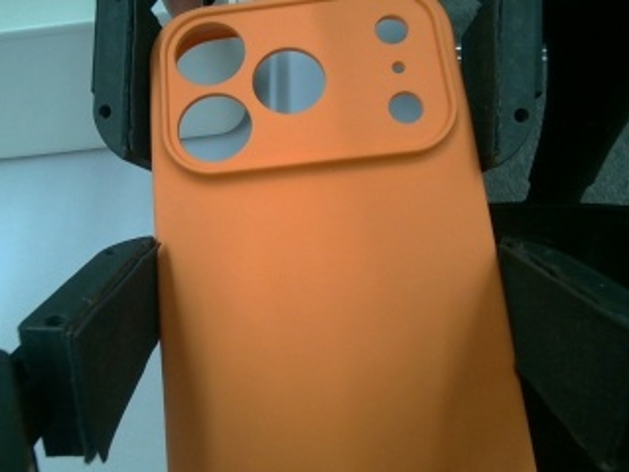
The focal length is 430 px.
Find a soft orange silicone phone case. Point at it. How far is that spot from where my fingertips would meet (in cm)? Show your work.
Where the fingertips would meet: pixel (316, 265), depth ≈ 11.4 cm
Soft orange silicone phone case: pixel (336, 342), depth ≈ 8.3 cm
Forward = object depth − fingertip depth = 8.3 − 11.4 = -3.1 cm
Right of the fingertips ≈ 0.1 cm
Down from the fingertips ≈ 1.3 cm
Total distance = √(forward² + right² + down²) = √((-3.1)² + 0.1² + 1.3²) = 3.4 cm
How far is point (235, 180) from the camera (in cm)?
9.1
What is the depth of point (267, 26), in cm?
9.8
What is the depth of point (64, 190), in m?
0.275
